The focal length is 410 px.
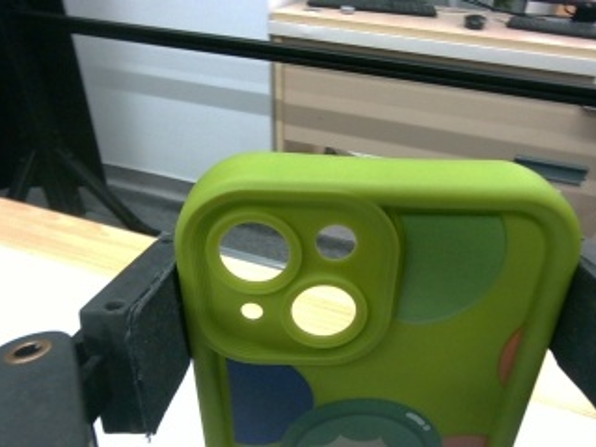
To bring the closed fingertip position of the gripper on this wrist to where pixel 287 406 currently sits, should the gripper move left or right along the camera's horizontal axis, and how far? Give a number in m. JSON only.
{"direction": "left", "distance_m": 0.020}

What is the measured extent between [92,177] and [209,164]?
41.4cm

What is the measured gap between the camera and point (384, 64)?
894 millimetres

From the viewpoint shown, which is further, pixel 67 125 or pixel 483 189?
pixel 67 125

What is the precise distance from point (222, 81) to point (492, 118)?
895 millimetres

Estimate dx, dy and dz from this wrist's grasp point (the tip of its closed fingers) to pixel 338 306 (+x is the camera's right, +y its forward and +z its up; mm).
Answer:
(24, 304, -77)

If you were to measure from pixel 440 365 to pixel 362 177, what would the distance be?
44 mm

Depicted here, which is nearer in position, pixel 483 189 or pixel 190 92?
pixel 483 189

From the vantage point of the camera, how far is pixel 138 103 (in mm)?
1595

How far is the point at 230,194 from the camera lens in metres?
0.070

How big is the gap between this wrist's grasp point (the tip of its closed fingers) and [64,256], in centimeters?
47.7

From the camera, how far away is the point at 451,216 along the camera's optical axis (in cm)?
7.0

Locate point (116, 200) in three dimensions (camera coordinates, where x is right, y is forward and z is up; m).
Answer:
(-0.630, 1.461, 0.082)

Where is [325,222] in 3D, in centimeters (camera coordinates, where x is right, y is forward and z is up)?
(0.5, 7.3, 0.0)

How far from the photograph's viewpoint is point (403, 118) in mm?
1274

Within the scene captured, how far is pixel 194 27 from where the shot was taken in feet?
4.316

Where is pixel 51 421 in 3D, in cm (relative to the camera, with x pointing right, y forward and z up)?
(-2.9, 5.0, -2.3)

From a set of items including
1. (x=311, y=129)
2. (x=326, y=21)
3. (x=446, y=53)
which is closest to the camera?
(x=446, y=53)

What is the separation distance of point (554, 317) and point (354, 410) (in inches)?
1.82

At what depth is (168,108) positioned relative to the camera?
1560 millimetres

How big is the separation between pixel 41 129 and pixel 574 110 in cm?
165.0

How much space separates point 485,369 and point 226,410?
0.058 metres

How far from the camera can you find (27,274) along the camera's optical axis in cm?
44.0

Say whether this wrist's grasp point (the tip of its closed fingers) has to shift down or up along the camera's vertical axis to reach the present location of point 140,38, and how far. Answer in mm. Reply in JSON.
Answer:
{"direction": "up", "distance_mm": 499}

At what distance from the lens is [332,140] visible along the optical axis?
141.8 cm

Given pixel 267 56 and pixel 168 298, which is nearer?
pixel 168 298

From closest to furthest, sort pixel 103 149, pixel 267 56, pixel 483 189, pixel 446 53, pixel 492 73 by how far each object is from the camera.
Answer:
pixel 483 189 < pixel 492 73 < pixel 267 56 < pixel 446 53 < pixel 103 149
